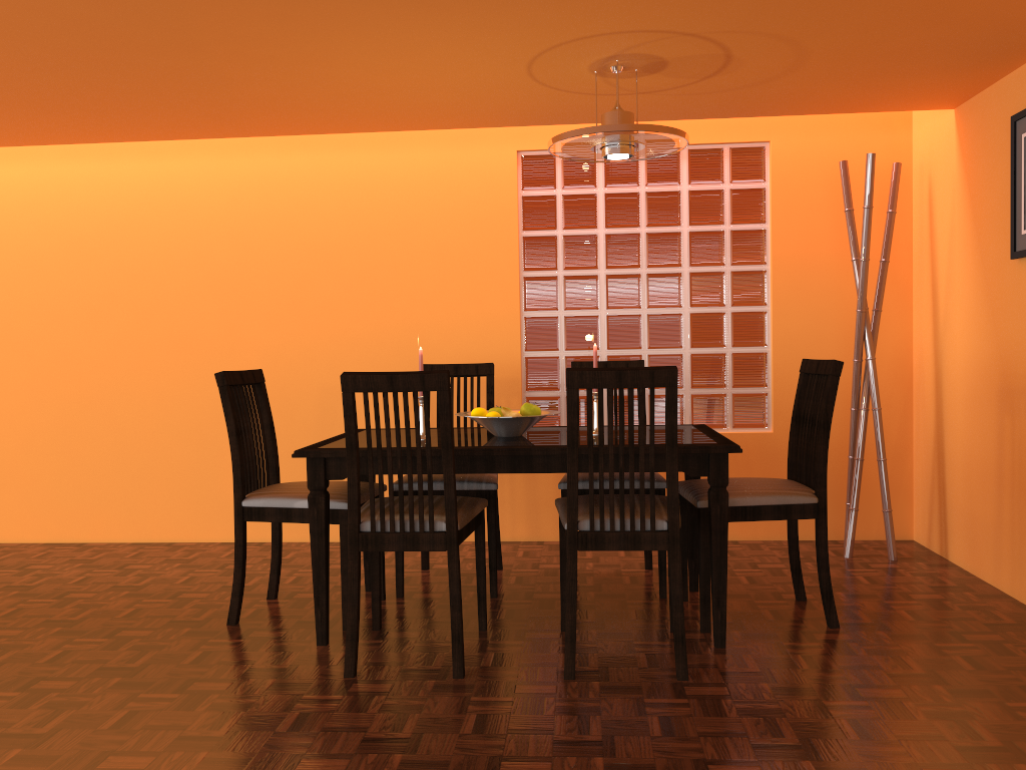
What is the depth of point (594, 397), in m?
2.788
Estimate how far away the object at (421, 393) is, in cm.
276.9
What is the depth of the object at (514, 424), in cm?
283.5
